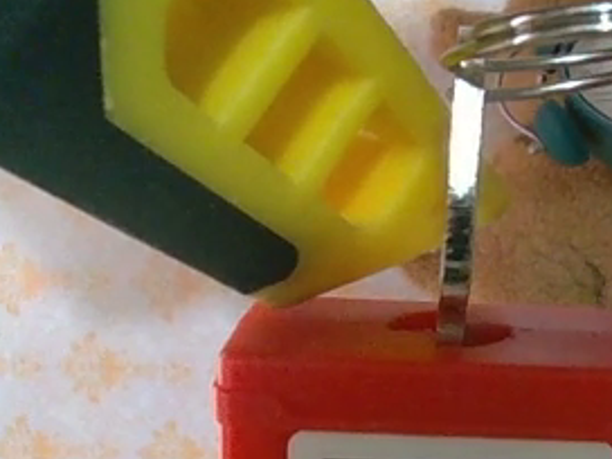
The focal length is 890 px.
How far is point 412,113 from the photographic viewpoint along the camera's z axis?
8.1 cm

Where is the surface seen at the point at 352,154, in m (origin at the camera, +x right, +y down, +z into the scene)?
(0.005, -0.007, 0.089)

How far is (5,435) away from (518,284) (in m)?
0.463

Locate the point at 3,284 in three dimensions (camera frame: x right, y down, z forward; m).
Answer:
(-0.232, 0.044, 0.723)

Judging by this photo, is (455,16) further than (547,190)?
Yes

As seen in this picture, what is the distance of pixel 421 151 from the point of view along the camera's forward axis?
8.4 cm

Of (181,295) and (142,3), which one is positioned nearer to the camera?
(142,3)

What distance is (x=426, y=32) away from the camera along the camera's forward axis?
645 mm

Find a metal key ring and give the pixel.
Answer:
(597, 43)

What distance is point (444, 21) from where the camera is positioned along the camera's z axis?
1.848 feet

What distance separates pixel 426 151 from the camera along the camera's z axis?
84 millimetres

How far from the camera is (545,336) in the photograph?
0.248ft

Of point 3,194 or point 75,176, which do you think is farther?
point 3,194

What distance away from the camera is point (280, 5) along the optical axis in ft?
0.233

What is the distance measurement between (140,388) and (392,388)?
0.681 meters

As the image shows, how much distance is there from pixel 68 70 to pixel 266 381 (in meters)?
0.027

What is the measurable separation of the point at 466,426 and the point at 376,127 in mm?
30

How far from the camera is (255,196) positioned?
0.242 ft
